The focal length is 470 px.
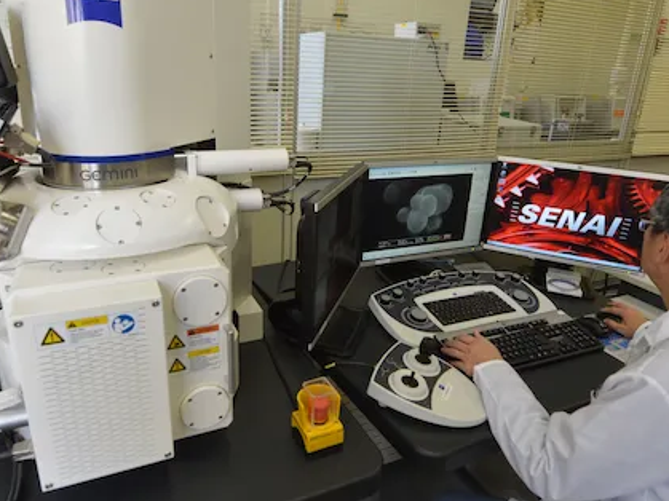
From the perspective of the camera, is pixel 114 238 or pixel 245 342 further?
pixel 245 342

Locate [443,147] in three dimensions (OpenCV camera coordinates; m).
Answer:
(0.48, -0.47, 2.29)

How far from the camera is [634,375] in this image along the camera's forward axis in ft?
2.78

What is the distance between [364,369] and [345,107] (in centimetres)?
114

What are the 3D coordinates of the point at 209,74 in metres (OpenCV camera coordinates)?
(-0.26, -0.36, 0.96)

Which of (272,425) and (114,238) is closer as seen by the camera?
(114,238)

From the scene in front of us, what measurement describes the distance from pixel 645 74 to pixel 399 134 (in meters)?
1.65

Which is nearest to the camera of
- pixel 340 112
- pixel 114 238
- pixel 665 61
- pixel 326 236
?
pixel 114 238

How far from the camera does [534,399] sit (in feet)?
3.29

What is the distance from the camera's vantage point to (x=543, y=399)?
1154 millimetres

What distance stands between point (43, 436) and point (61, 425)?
0.10 feet

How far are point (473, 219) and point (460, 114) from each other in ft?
2.39

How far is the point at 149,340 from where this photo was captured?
2.08 feet

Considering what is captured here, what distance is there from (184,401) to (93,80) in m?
0.54

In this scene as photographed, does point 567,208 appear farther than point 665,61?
No

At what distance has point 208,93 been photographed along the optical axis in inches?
37.6

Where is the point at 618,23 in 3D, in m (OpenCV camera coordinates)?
(1.42, -1.16, 2.68)

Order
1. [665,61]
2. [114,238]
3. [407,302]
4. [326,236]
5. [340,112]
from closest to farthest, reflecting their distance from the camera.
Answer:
[114,238]
[326,236]
[407,302]
[340,112]
[665,61]

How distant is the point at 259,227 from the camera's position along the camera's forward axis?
6.20 feet

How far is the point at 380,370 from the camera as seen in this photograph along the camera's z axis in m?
1.10

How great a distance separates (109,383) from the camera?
62 cm

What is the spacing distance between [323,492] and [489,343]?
59 centimetres

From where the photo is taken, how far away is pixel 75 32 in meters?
0.69
